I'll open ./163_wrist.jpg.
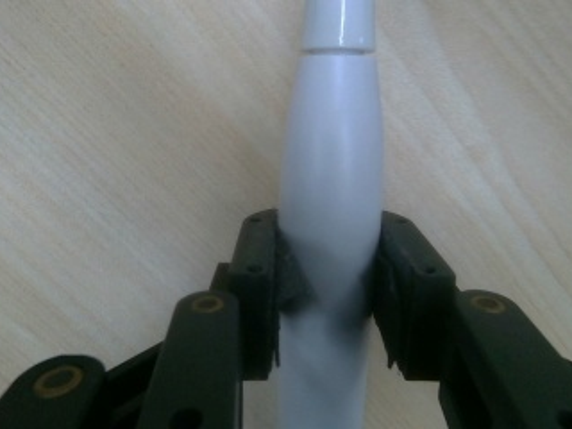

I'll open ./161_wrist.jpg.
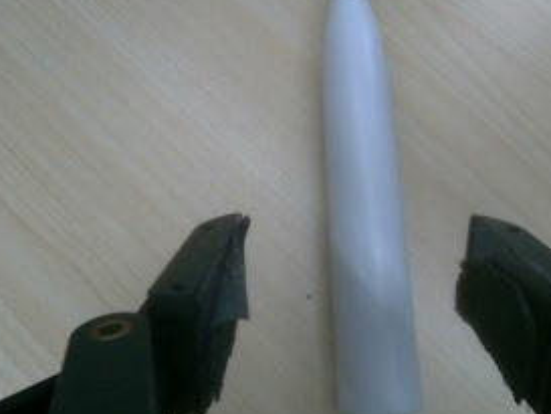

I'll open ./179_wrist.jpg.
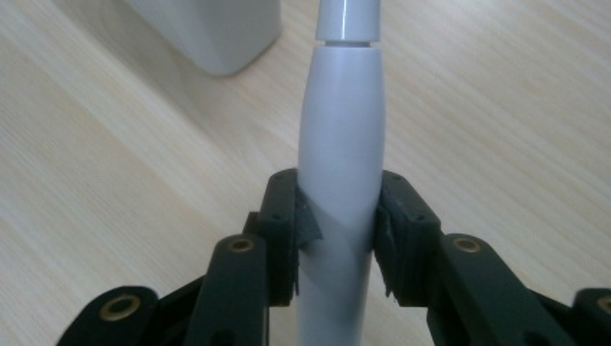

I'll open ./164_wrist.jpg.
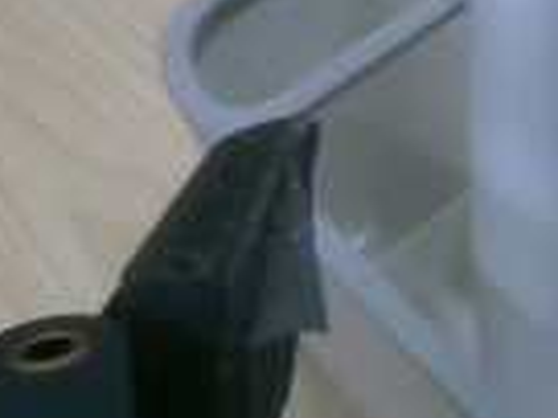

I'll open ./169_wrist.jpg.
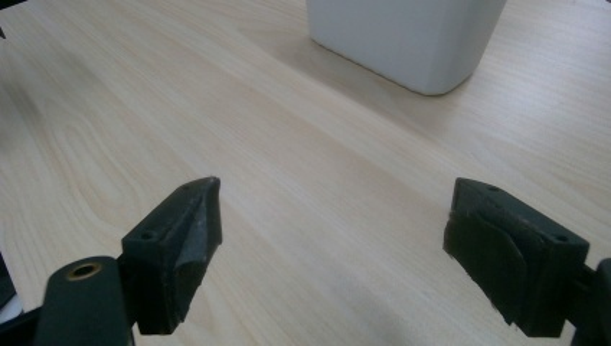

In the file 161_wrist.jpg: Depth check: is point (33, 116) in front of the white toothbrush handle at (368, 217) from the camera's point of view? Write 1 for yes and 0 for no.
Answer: 0
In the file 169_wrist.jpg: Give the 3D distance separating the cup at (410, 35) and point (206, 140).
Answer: 154 millimeters or so.
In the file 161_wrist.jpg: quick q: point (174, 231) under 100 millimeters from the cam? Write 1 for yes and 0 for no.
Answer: 0
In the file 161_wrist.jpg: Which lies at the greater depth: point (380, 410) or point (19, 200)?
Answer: That would be point (19, 200).
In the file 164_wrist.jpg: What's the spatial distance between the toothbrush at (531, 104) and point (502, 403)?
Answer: roughly 58 millimeters
